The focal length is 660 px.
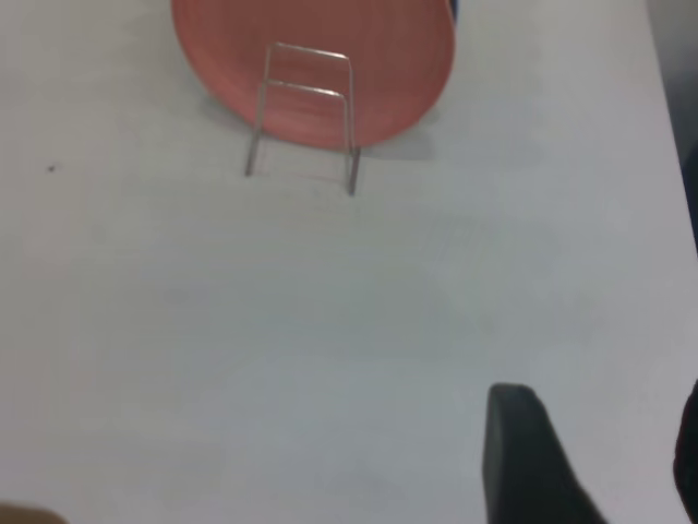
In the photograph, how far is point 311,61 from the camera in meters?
0.523

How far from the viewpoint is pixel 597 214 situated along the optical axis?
555mm

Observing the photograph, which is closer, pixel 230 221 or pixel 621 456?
pixel 621 456

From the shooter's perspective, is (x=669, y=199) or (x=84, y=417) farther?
(x=669, y=199)

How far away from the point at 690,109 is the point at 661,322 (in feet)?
1.496

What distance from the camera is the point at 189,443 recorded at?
43.1 cm

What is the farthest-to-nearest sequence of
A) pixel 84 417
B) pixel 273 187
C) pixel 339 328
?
1. pixel 273 187
2. pixel 339 328
3. pixel 84 417

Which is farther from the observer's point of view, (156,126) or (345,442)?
(156,126)

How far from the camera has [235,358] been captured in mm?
462

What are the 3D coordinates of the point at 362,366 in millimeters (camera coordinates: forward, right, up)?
(468, 14, -70)

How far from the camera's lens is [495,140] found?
23.05 inches

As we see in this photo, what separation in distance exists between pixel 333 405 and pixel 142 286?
0.163 m

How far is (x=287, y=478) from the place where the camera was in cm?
42.6

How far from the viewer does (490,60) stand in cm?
63.3

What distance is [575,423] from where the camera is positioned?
1.523 feet

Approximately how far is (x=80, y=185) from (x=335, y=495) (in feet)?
0.996

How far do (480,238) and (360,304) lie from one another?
11.6 centimetres

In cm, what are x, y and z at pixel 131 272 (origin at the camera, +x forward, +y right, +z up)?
(48.6, -15.4, -0.4)

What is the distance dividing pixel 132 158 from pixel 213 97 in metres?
0.091

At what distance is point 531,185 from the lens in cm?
56.4

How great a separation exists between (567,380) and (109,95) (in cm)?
43.3

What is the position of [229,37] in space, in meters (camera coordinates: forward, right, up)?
(0.513, -0.087, 0.176)

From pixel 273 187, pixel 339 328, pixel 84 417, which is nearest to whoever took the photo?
pixel 84 417
